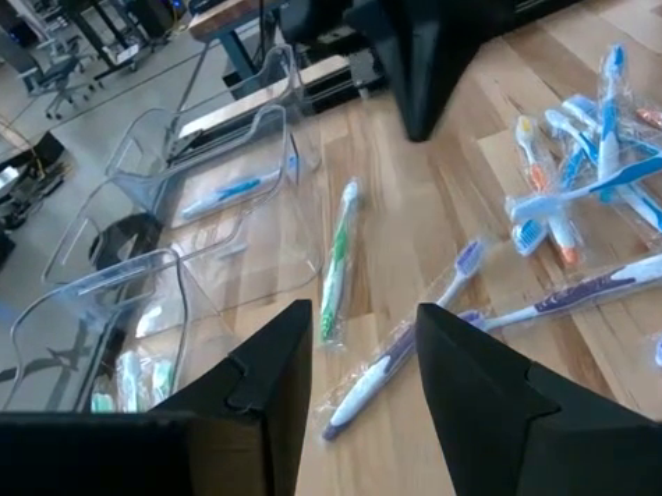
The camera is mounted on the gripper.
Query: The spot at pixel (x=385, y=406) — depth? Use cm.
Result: 30.4 centimeters
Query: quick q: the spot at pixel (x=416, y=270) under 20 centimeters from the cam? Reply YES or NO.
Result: NO
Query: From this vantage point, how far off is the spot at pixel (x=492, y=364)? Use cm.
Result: 7.3 centimeters
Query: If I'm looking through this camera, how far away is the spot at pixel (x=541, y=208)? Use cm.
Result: 33.4 centimeters
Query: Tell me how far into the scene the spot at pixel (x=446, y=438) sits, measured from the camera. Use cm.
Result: 8.7 centimeters
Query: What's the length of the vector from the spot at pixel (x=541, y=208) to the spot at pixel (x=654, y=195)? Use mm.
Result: 81 millimeters
